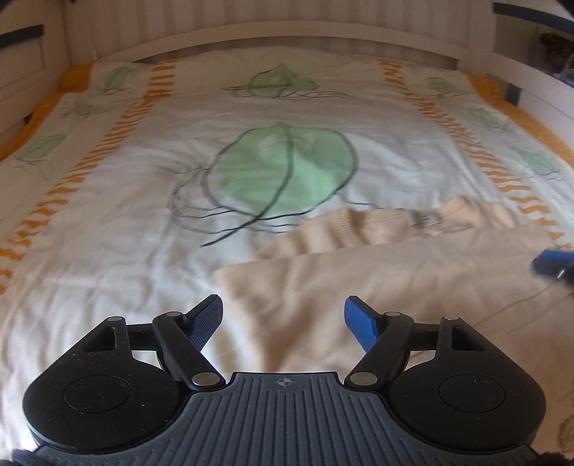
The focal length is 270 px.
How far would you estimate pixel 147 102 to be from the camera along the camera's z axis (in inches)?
26.79

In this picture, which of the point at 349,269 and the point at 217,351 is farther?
the point at 349,269

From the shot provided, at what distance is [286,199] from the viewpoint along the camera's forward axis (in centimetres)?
33.8

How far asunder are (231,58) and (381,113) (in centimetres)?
56.3

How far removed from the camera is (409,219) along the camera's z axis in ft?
0.887

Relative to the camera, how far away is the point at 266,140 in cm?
44.5

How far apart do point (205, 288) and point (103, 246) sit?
163 mm

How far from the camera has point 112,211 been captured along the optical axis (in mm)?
333

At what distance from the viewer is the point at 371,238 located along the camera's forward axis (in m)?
0.263

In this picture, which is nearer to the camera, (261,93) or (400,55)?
(261,93)

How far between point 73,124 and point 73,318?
25.87 inches

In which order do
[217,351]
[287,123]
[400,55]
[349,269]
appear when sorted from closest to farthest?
[217,351] → [349,269] → [287,123] → [400,55]

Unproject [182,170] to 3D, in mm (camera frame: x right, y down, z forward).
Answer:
(-167, -114, 410)

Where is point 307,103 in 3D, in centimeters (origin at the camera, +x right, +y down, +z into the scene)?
(5.9, -34.0, 60.3)

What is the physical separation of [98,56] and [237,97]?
0.780 metres

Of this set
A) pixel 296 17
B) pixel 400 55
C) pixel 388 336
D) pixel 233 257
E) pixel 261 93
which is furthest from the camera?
pixel 400 55

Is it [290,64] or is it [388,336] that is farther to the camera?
[290,64]

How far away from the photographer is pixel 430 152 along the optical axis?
409 millimetres

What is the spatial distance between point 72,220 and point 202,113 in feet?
1.323

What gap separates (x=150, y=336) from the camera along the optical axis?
0.086 meters

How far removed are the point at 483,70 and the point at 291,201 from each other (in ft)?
4.050

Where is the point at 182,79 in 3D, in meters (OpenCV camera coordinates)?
(-0.342, -0.542, 0.743)

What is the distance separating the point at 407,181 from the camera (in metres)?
0.343
